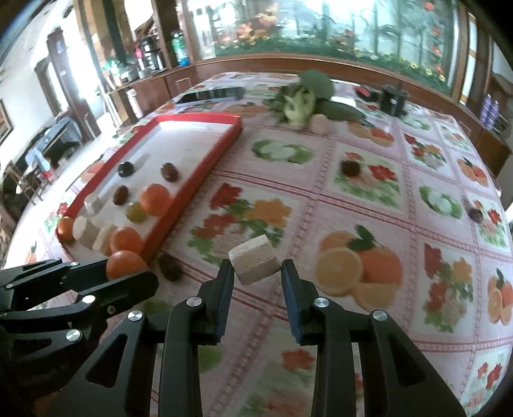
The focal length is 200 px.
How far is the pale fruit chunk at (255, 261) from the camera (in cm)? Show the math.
Real size ≈ 2.6 cm
Endpoints: (245, 241), (264, 278)
Size in the image = sqrt((264 - 245)^2 + (278 - 241)^2) = 42 px
Depth = focal length * real size / size in the image = 200 * 2.6 / 42 = 12.4 cm
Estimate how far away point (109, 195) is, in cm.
24.5
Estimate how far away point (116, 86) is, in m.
1.22
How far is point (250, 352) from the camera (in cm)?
12.3
